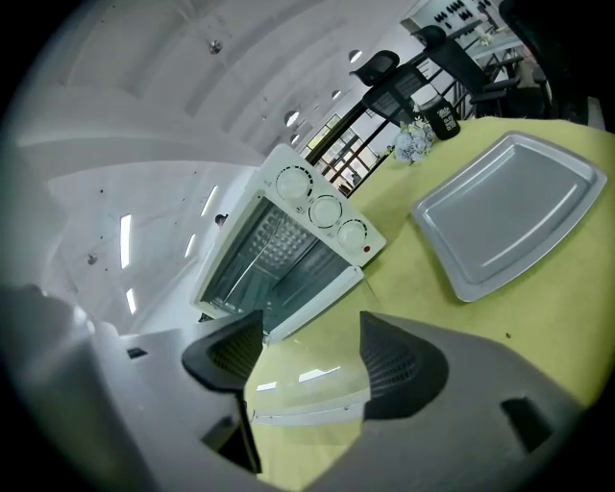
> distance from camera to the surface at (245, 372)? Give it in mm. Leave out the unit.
64
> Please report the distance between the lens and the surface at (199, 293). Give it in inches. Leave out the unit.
11.3
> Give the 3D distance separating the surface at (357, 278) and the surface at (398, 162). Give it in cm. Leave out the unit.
44.8
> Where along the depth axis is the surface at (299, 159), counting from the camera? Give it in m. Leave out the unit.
0.189
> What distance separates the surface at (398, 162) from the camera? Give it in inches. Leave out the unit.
16.8
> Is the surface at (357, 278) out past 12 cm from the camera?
Yes.
